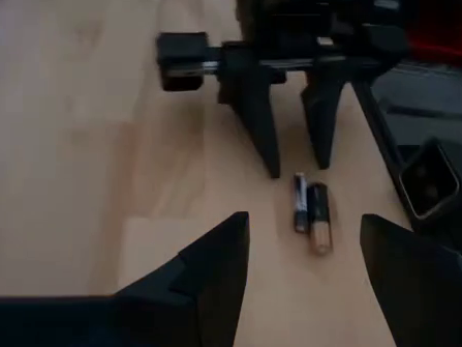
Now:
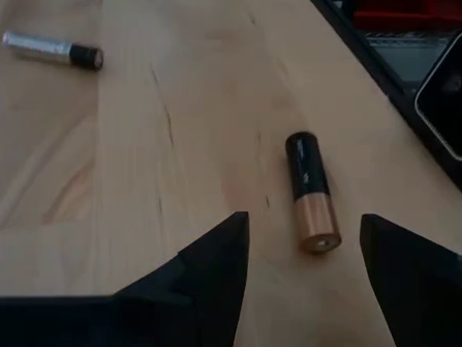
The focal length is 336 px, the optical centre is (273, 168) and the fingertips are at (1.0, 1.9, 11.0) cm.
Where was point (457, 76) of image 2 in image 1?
[423, 167]
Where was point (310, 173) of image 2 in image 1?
[320, 208]
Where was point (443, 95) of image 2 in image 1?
[415, 176]
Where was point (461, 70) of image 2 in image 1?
[426, 165]
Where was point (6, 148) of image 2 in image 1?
[158, 167]
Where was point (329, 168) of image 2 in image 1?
[334, 205]
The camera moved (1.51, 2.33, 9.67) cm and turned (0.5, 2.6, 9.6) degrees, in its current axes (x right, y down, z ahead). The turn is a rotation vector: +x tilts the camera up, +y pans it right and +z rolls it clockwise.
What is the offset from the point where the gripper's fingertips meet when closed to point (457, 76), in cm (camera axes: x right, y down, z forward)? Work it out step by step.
In image 1: (423, 167)
Lens distortion: small
With the camera's turn undone = (423, 167) rotated by (-0.5, -2.6, -9.6) degrees = (403, 147)
Disparity in y = 147 − 76 = 71 px
Pixels from centre = 147 − 168 = -21 px
Depth = (focal length × move down − pixels from centre × move ahead) / disparity = (336 × 2.33 − (-21) × 9.67) / 71 = (782.88 − (-203.07)) / 71 = 985.95 / 71 = 13.9 cm
Right of the camera = (x − centre x) × depth / focal length = (457 − 273) × 13.9 / 336 = 7.6 cm
Down from the camera = (y − centre y) × depth / focal length = (76 − 168) × 13.9 / 336 = -3.8 cm
Offset = (right, down, depth) − fingertips = (7.6, -3.8, 13.9) − (1.0, 1.9, 11.0) = (6.6, -5.7, 2.9) cm
Between the fingers? no
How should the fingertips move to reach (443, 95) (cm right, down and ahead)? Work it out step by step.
In image 1: (415, 176)
Lens distortion: small
With the camera's turn undone = (415, 176) rotated by (-0.5, -2.6, -9.6) degrees = (397, 157)
Disparity in y = 157 − 95 = 62 px
Pixels from centre = 157 − 168 = -11 px
Depth = (focal length × move down − pixels from centre × move ahead) / disparity = (336 × 2.33 − (-11) × 9.67) / 62 = (782.88 − (-106.37)) / 62 = 889.25 / 62 = 14.3 cm
Right of the camera = (x − centre x) × depth / focal length = (443 − 273) × 14.3 / 336 = 7.2 cm
Down from the camera = (y − centre y) × depth / focal length = (95 − 168) × 14.3 / 336 = -3.1 cm
Offset = (right, down, depth) − fingertips = (7.2, -3.1, 14.3) − (1.0, 1.9, 11.0) = (6.2, -5.0, 3.3) cm
Between the fingers? no
